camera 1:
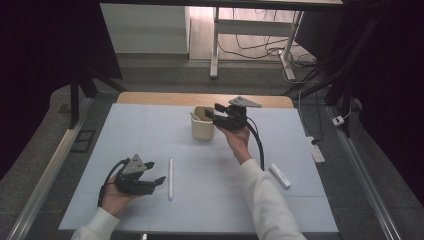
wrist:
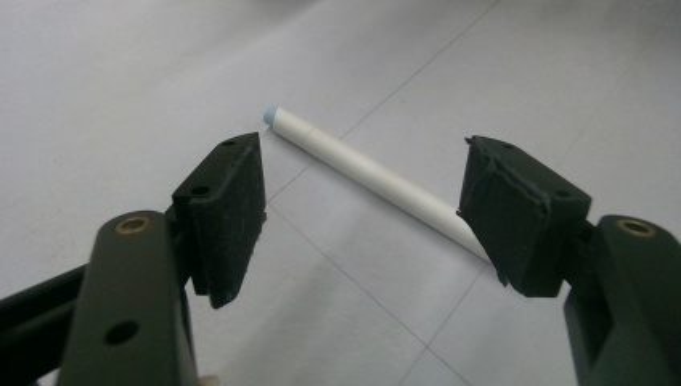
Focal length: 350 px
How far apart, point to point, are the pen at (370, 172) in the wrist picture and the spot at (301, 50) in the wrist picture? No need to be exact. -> 4 in.
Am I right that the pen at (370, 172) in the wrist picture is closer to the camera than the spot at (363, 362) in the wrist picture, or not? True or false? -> False.
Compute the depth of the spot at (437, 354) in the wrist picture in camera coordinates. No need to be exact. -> 5 in.
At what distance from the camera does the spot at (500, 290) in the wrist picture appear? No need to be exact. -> 6 in.
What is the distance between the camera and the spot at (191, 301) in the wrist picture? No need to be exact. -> 6 in.
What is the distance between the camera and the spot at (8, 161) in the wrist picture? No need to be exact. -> 7 in.
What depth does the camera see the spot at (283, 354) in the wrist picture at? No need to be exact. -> 5 in.
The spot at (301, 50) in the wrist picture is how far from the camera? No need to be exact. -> 9 in.
